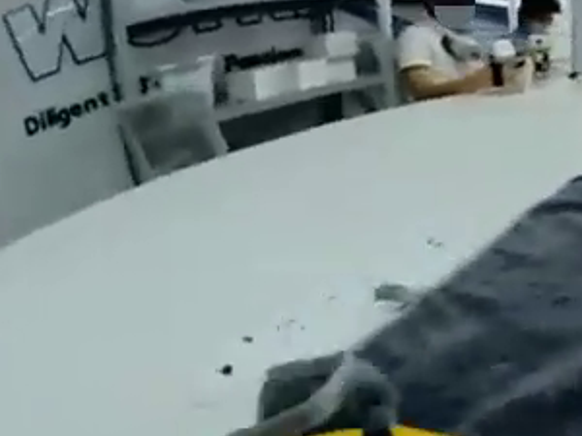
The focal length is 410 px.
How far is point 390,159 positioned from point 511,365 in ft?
1.488

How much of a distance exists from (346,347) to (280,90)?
79.89 inches

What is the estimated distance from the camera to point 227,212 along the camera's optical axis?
0.548 meters

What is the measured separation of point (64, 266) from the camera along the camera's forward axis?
1.657 ft

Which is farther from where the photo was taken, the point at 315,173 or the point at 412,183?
the point at 315,173

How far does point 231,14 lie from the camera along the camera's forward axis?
2.367 meters

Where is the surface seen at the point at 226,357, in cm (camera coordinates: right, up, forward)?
(-5.1, -10.0, 28.6)

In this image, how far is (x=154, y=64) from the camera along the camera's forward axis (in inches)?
87.45

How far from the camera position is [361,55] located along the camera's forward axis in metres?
2.337

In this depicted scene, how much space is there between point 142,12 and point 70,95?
75.0 cm

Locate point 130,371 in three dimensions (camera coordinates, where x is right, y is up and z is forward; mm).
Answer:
(-133, -116, 291)

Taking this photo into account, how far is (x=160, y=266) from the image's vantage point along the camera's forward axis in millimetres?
441

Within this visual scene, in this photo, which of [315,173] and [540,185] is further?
[315,173]

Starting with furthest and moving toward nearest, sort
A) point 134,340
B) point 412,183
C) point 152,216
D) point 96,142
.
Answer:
1. point 96,142
2. point 152,216
3. point 412,183
4. point 134,340

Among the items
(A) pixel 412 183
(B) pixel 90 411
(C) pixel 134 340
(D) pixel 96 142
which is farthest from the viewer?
(D) pixel 96 142

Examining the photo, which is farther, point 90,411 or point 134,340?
point 134,340

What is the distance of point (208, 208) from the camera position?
0.574 meters

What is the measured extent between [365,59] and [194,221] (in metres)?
2.154

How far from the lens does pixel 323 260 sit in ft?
1.255

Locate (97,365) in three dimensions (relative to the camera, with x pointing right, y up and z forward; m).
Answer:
(-0.171, -0.118, 0.303)

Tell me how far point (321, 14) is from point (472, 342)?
289.5 centimetres

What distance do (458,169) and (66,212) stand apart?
2234mm

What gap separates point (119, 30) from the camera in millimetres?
1532
